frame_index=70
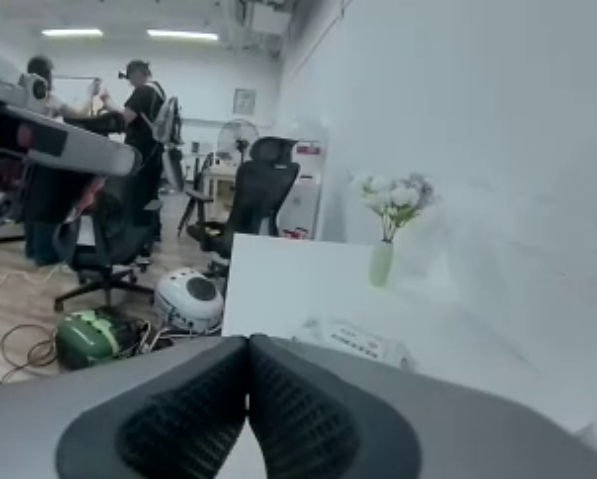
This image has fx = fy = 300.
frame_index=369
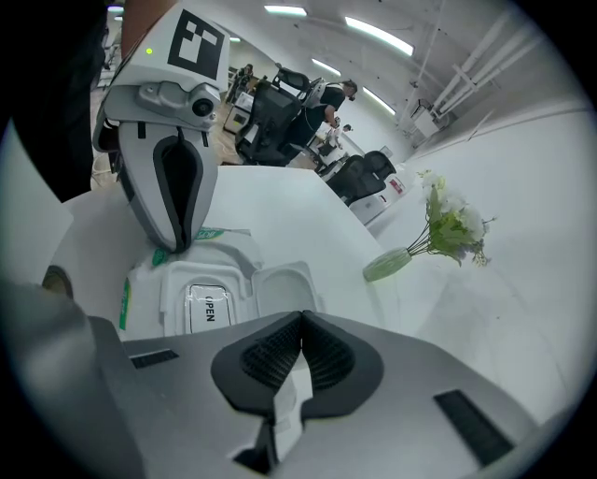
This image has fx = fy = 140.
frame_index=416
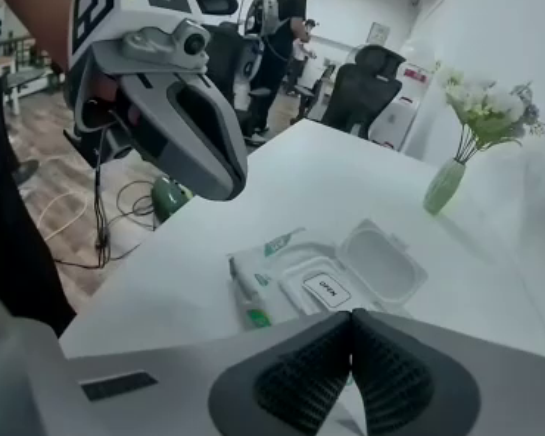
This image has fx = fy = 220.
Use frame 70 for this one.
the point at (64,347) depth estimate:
1.1 meters
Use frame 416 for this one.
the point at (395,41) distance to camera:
3.2 meters
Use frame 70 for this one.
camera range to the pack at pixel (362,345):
0.5 meters
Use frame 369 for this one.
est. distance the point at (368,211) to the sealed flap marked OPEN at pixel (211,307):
1.9 meters
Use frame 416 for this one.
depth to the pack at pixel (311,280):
0.2 meters
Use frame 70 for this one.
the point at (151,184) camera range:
1.7 meters
